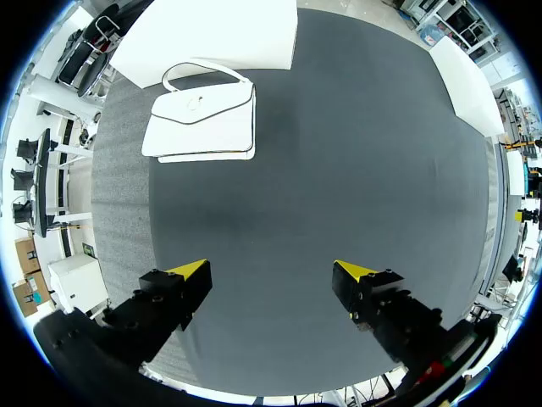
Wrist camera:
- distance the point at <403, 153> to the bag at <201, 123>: 0.411 meters.
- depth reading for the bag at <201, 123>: 0.248 meters.
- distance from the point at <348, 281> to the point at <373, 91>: 0.422 meters.
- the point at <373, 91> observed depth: 0.307 meters.
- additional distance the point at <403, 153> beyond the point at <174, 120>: 0.062 meters.
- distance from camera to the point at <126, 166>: 0.319 meters.
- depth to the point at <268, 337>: 0.329 meters.
